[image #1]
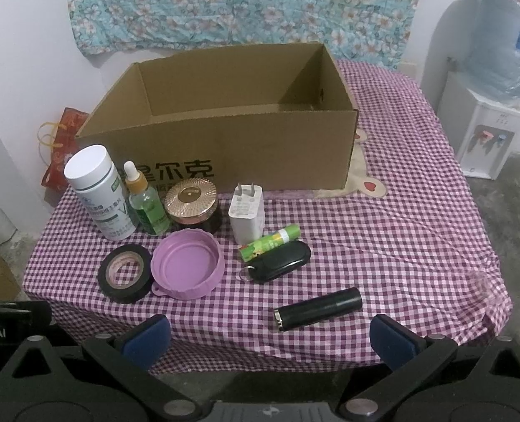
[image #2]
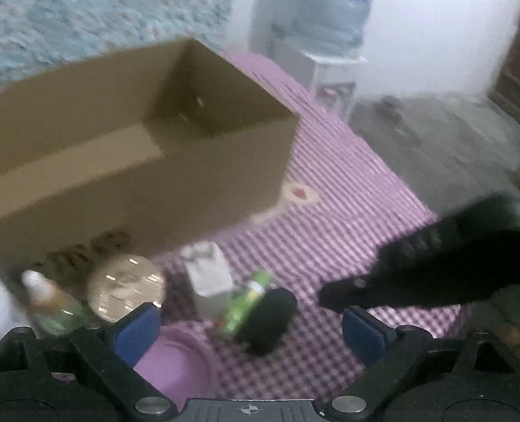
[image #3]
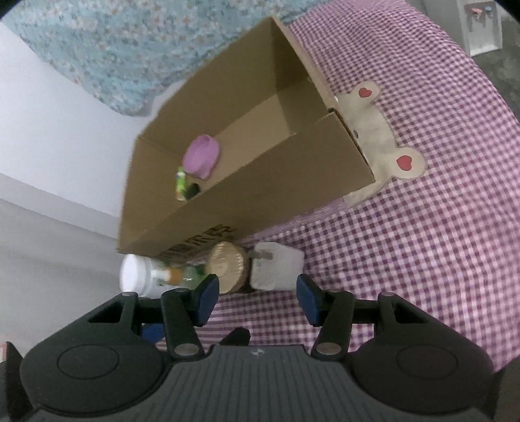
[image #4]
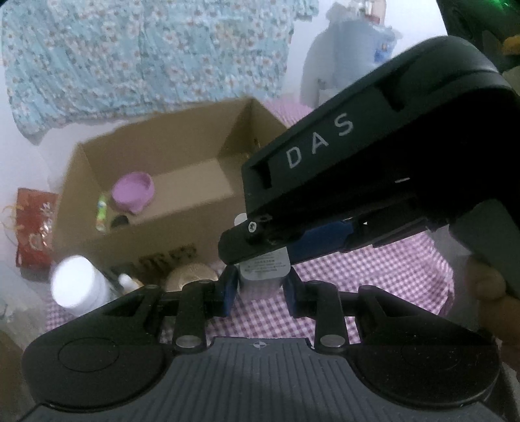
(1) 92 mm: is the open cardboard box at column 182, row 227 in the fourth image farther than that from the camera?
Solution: Yes
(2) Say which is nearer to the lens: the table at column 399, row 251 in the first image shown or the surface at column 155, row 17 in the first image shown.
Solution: Closer: the table at column 399, row 251 in the first image shown
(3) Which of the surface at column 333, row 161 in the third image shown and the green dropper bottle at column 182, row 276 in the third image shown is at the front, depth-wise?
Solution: That's the surface at column 333, row 161 in the third image shown.
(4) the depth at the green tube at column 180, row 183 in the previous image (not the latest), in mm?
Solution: I'd say 400 mm.
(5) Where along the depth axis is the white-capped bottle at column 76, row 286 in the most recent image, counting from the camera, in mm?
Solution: I'd say 151 mm.
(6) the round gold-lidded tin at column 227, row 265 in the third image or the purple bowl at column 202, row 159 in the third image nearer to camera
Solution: It looks like the round gold-lidded tin is nearer.
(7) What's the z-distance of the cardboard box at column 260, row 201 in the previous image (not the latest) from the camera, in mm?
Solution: 211 mm or so.
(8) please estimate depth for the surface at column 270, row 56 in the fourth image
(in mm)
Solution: Maybe 864 mm.
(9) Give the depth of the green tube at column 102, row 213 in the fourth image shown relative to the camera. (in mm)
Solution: About 318 mm.
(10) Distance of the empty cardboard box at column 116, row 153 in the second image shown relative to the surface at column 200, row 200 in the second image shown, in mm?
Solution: Just about 171 mm.
